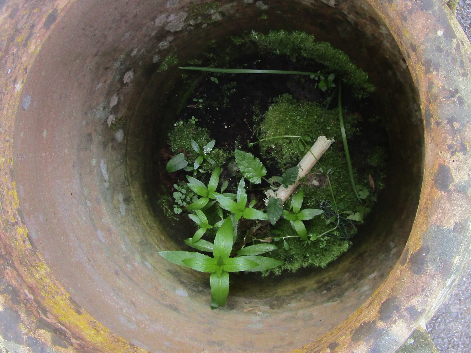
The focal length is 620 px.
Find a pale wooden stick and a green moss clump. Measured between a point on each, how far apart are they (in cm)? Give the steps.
Pale wooden stick: pixel (304, 167), depth: about 75.0 cm
Green moss clump: pixel (316, 180), depth: about 75.8 cm
Offset across the image: about 2.3 cm
Depth offset = 75.8 - 75.0 = 0.8 cm
Distance = sqrt(offset across the image^2 + depth offset^2) = sqrt(2.3^2 + 0.8^2) = 2.4 cm
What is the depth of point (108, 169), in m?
0.702
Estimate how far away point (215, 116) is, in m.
0.781
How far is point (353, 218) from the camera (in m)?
0.722
